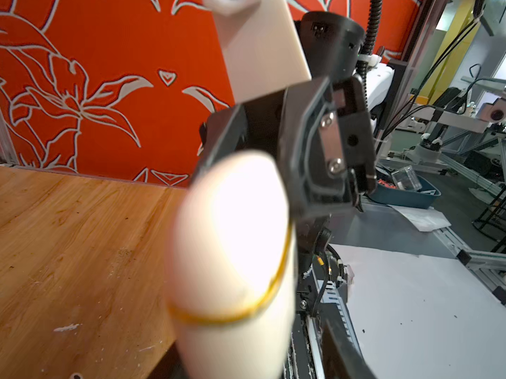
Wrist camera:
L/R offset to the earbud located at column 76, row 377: Left: 217mm
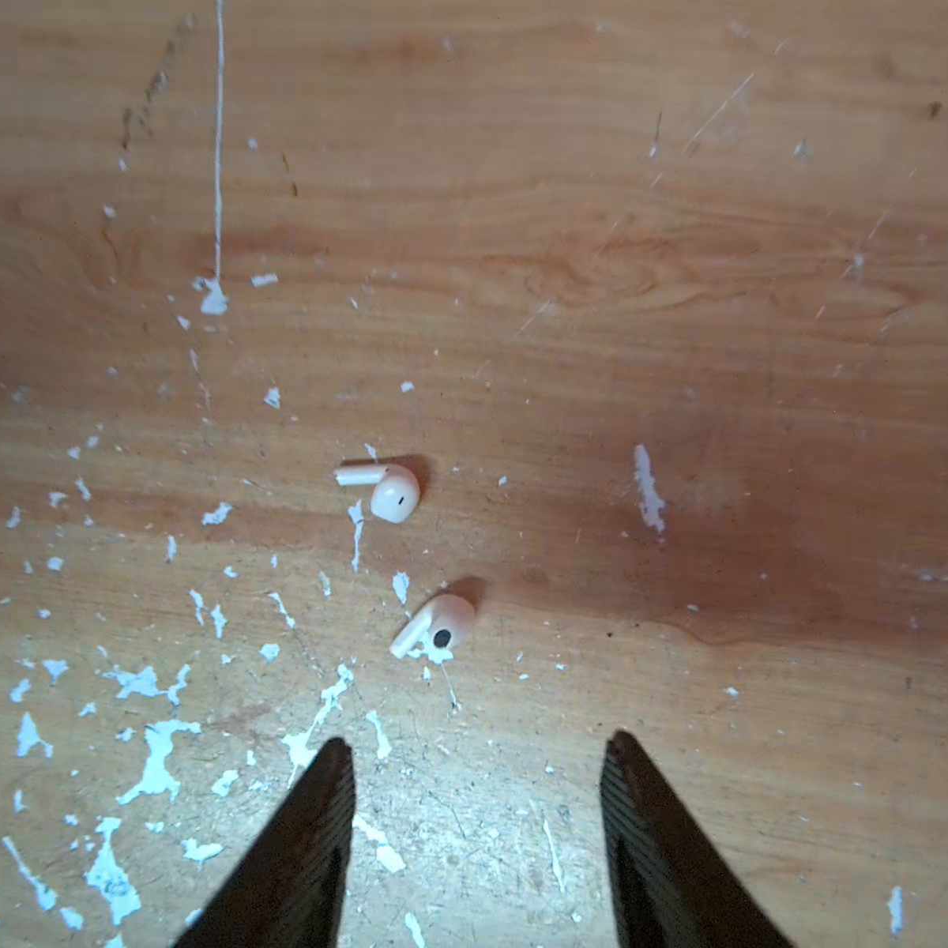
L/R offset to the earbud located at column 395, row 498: Left: 31mm
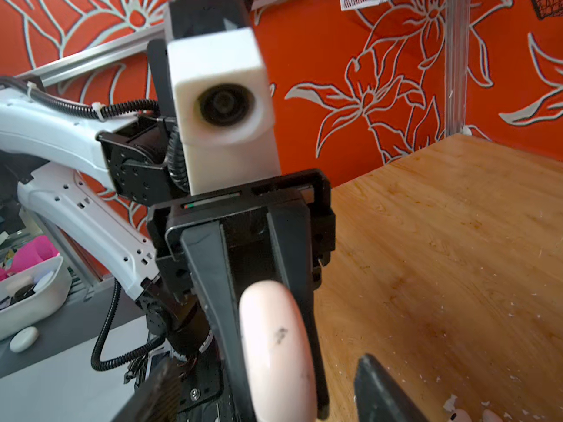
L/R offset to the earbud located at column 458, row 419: Right: 195mm
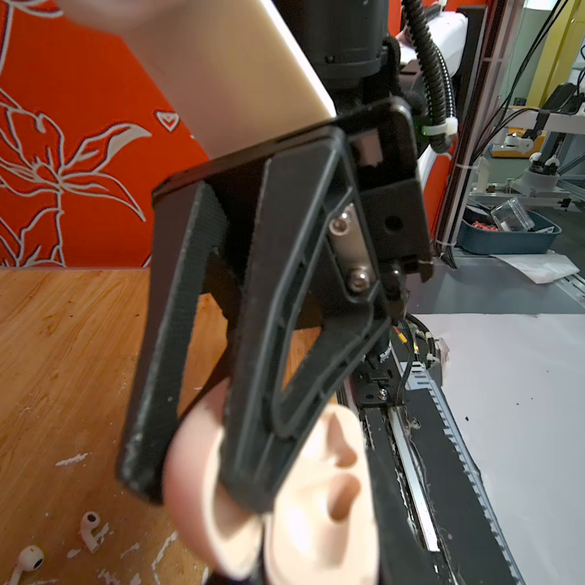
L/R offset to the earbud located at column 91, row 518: Left: 206mm
